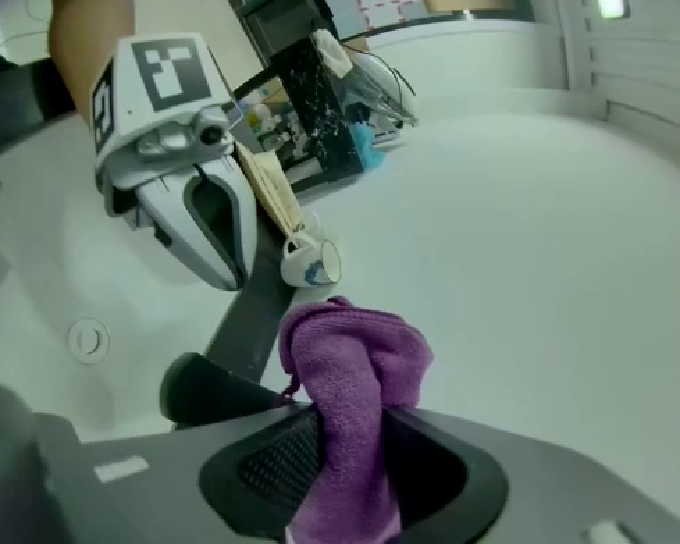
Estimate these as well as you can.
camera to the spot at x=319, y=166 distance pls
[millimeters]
828 mm.
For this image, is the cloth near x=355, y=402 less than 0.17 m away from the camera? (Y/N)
Y.
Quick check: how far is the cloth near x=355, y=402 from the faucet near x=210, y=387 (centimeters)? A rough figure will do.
9 cm.
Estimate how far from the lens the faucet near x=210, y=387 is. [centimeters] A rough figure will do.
11 cm.
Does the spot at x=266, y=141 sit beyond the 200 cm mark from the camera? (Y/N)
N.
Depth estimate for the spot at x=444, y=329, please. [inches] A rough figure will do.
9 in.
